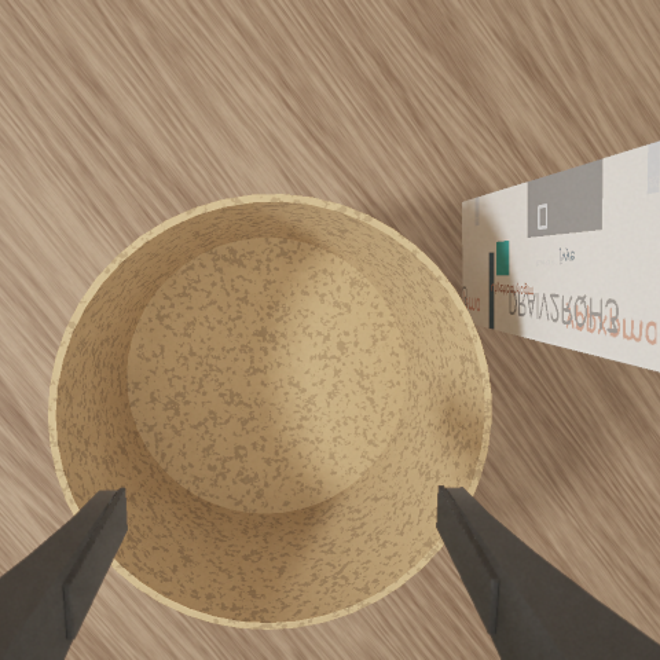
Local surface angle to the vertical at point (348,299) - 90°
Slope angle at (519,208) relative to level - 90°
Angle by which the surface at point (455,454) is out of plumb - 5°
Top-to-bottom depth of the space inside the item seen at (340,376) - 6.9 cm
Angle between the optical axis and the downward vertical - 9°
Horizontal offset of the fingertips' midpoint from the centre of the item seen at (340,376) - 0.8 cm
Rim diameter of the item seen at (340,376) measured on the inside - 12.6 cm
